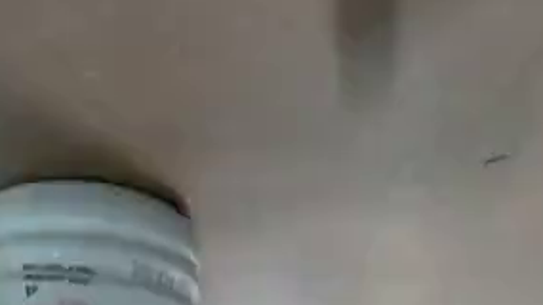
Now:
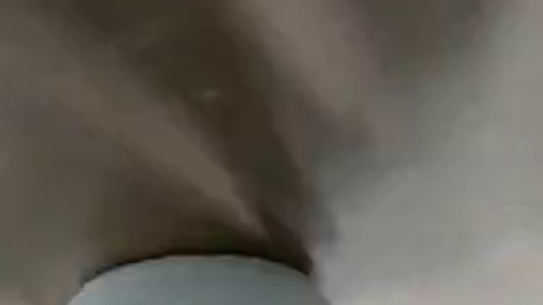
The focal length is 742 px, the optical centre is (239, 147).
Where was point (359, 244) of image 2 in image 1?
[216, 196]
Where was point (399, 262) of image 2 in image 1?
[247, 215]
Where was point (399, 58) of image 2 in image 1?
[249, 61]
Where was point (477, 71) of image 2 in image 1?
[304, 78]
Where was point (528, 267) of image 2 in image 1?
[348, 234]
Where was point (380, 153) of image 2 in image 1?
[234, 127]
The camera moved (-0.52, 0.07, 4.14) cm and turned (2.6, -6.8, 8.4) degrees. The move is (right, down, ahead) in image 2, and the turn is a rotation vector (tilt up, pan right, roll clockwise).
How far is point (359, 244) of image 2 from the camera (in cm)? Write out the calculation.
In image 1: (216, 196)
Lens distortion: small
With the camera's turn undone = (216, 196) rotated by (-2.6, 6.8, -8.4) degrees = (314, 227)
Disparity in x = 314 - 359 = -45 px
Pixels from centre = 314 - 239 = 75 px
Depth = (focal length × move right - pixels from centre × move ahead) / disparity = (742 × (-0.52) - 75 × 4.14) / (-45) = (-385.84 - 310.5) / (-45) = -696.34 / (-45) = 15.5 cm
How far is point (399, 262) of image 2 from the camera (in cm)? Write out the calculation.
In image 1: (247, 215)
Lens distortion: small
With the camera's turn undone = (247, 215) rotated by (-2.6, 6.8, -8.4) degrees = (348, 241)
Disparity in x = 348 - 399 = -51 px
Pixels from centre = 348 - 239 = 109 px
Depth = (focal length × move right - pixels from centre × move ahead) / disparity = (742 × (-0.52) - 109 × 4.14) / (-51) = (-385.84 - 451.26) / (-51) = -837.1 / (-51) = 16.4 cm
